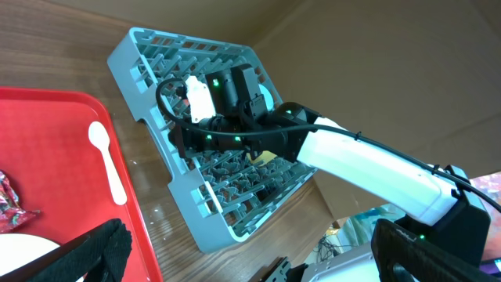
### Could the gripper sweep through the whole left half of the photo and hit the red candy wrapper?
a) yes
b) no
a

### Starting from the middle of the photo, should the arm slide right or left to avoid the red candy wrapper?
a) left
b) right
b

